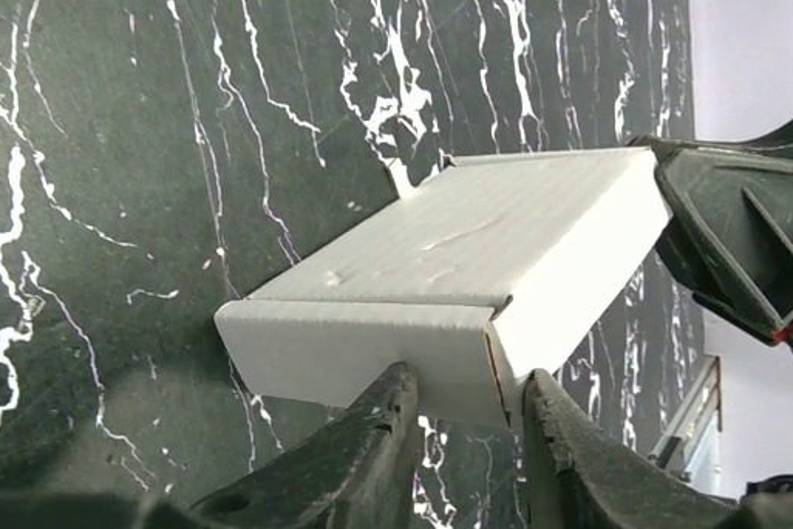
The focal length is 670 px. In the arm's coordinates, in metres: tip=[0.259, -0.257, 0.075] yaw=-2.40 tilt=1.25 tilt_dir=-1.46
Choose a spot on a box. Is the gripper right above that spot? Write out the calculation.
Box: pixel (462, 286)
Where the gripper would land: (255, 365)
Error right in the image ~ -0.001 m
Error up in the image ~ 0.021 m
Image right, in the arm's axes = (cos(yaw), sin(yaw)) = (cos(-2.40), sin(-2.40)) = (-0.737, -0.675)
Image up, in the arm's axes = (-sin(yaw), cos(yaw)) = (0.675, -0.737)
Move = error right * image right + error up * image up = -0.001 * (-0.737, -0.675) + 0.021 * (0.675, -0.737) = (0.015, -0.015) m
Goal = tip + move = (0.259, -0.257) + (0.015, -0.015) = (0.274, -0.272) m
Distance to move = sqrt(0.015**2 + (-0.015)**2) = 0.021 m
Lined up (within 0.02 m)? 0.021 >= 0.02, so no
